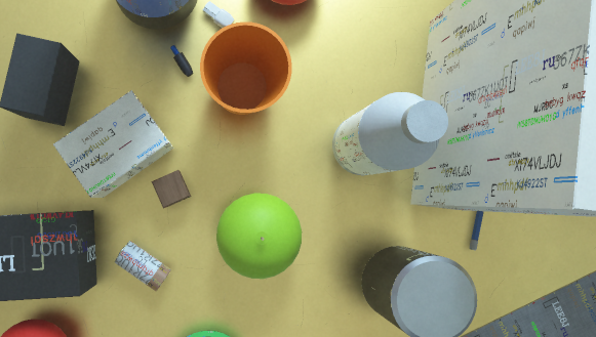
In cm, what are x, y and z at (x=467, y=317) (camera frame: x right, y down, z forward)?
(14.1, 12.4, 51.0)

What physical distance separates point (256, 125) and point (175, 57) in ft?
0.350

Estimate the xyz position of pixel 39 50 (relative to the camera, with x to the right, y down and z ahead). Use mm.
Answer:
(-230, -105, 509)

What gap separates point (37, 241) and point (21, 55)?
0.543 ft

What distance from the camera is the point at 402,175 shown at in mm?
623

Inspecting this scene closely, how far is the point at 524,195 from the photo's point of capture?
39.8 cm

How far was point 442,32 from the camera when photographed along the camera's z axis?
59.2 centimetres

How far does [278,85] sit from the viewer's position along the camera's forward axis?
546mm

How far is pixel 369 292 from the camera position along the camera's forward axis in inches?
22.68

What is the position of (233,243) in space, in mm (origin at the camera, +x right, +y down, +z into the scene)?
(-58, 67, 529)

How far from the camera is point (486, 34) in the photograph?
48.9 cm

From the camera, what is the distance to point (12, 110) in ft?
1.661

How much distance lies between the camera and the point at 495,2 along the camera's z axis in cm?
47.9

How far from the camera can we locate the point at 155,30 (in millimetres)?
596
